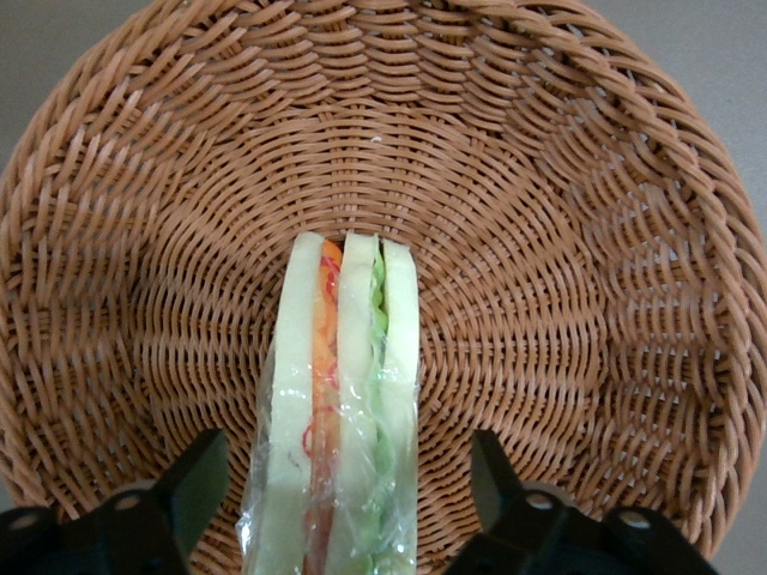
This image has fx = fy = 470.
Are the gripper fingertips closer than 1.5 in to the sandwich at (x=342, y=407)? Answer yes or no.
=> yes
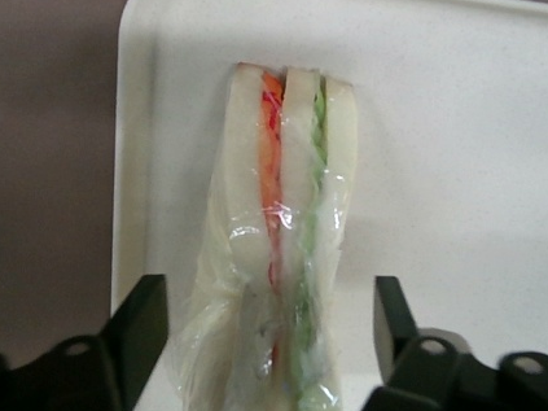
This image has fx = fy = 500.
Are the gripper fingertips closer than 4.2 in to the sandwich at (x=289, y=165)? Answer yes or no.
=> yes
